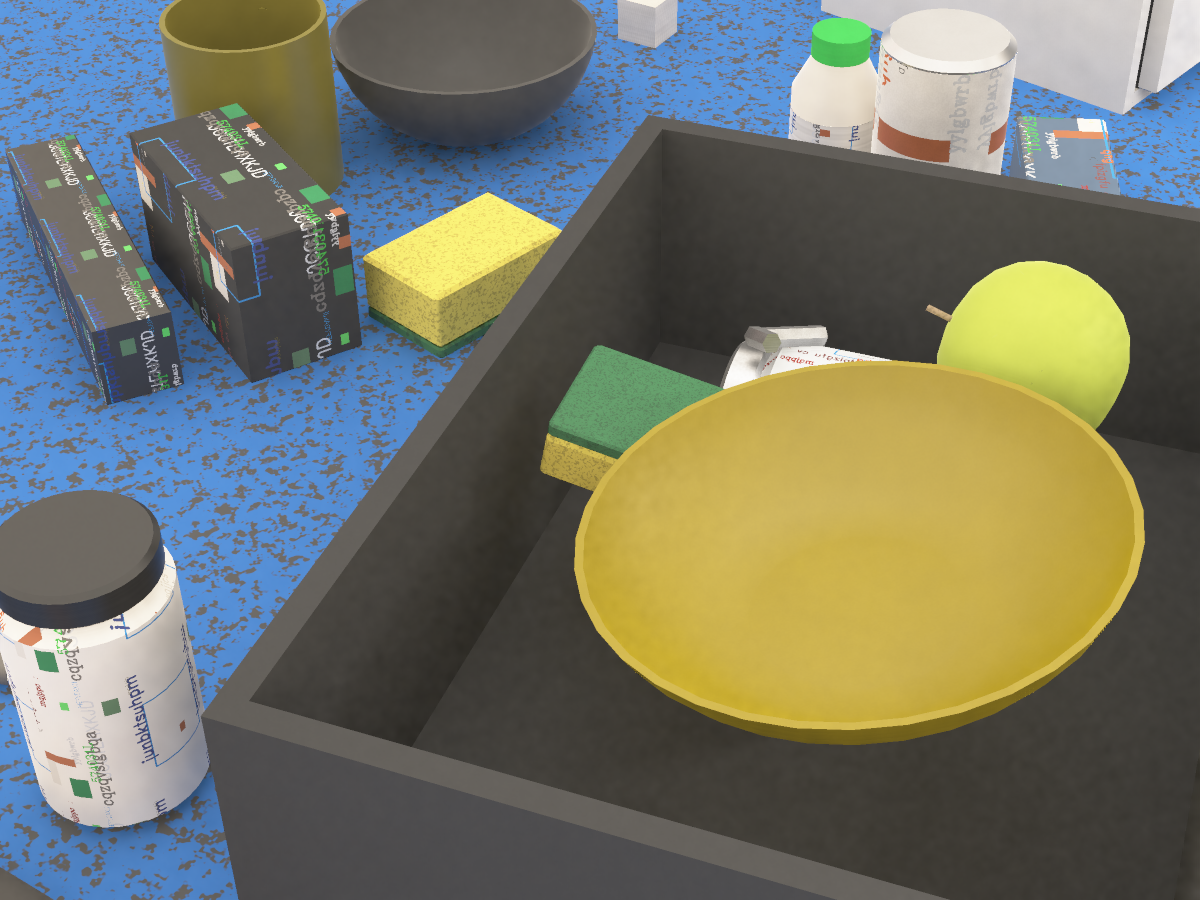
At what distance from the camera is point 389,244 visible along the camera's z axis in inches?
36.45

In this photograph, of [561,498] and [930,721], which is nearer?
[930,721]

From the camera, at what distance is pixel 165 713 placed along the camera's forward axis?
657mm

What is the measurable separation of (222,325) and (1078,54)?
1.742 feet

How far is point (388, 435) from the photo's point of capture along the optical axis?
0.864m

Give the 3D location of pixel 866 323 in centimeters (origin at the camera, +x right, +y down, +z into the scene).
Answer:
(12.3, -5.9, 86.6)

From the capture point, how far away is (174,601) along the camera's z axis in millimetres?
645

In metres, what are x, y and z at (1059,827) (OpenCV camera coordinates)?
(0.166, 0.136, 0.674)

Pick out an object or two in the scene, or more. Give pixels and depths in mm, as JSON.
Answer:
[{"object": "bowl", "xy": [463, 63], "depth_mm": 1134}, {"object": "jar", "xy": [100, 658], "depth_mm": 625}]

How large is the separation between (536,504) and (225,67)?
0.326m

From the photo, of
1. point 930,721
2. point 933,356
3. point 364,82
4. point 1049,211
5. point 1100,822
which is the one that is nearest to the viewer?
point 930,721

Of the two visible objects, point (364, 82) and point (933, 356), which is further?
point (364, 82)

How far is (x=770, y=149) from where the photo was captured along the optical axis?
2.720 feet

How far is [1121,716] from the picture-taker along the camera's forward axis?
0.716m

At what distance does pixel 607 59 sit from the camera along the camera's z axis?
1161 mm

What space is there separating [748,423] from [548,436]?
0.250 feet

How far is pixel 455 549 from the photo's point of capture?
0.707 meters

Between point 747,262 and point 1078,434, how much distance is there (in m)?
0.256
